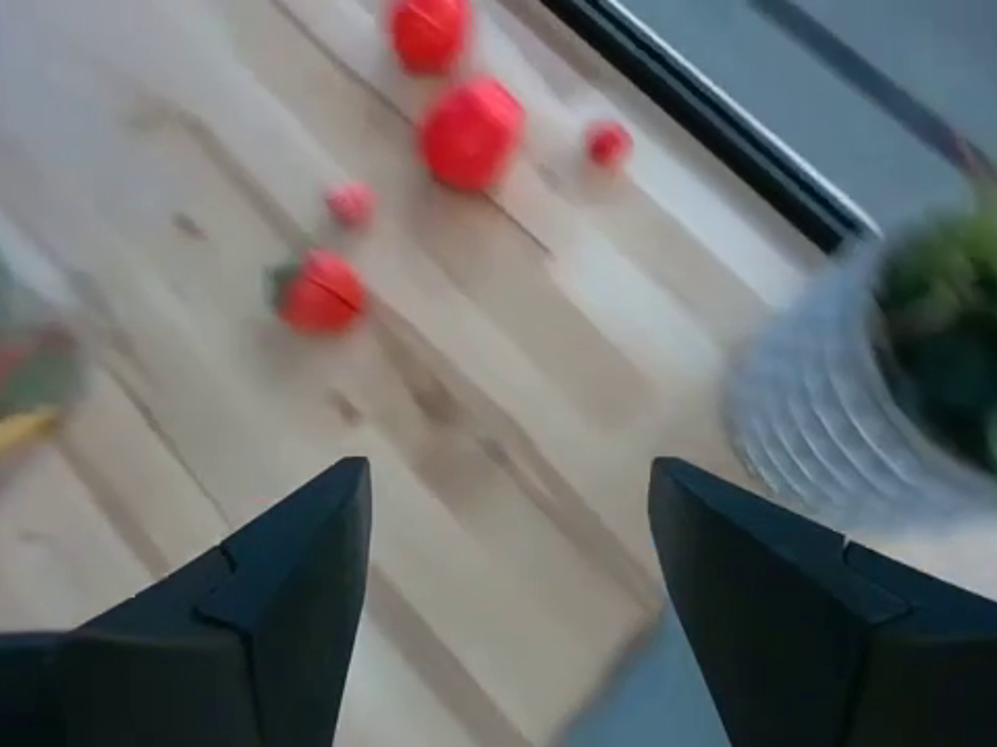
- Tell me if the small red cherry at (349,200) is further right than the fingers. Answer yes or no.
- No
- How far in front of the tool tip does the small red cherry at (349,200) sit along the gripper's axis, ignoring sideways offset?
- Close to 29.3cm.
